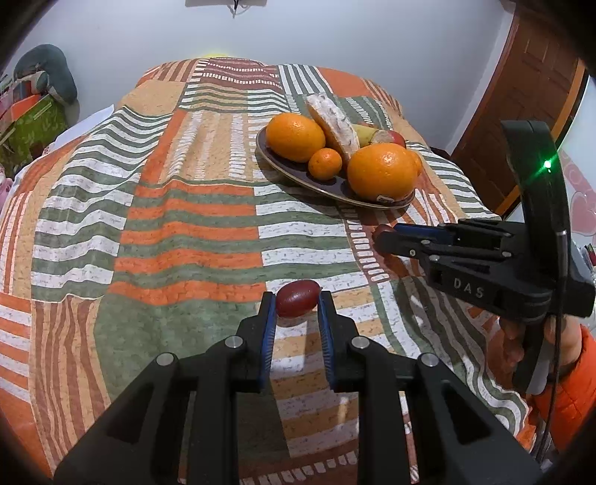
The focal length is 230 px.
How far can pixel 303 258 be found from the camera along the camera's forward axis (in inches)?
6.66

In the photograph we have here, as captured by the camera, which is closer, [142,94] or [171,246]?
[171,246]

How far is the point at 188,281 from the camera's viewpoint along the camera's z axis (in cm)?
13.3

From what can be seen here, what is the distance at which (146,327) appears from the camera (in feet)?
0.350

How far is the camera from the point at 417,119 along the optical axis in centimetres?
149.8

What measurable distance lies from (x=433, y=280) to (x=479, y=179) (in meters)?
2.154

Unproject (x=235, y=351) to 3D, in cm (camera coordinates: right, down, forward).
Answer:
(-2.2, 3.8, 7.0)

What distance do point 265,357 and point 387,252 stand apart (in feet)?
0.464

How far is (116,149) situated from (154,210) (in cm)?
12.1

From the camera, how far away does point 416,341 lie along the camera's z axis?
0.458 ft

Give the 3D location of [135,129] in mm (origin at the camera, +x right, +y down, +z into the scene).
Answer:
(-221, -150, 224)

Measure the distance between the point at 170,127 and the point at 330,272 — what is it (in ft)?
0.870

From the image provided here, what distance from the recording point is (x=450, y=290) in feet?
0.349

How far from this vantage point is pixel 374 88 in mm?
482

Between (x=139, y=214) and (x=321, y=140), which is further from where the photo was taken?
(x=321, y=140)

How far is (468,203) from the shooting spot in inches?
11.71

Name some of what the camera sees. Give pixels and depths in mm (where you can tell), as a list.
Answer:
- small red date-like fruit [298,298]: 119 mm
- wooden door [522,93]
- dark plate [319,185]
- cloth-covered table [186,223]: 159 mm

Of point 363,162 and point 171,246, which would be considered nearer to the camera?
point 171,246
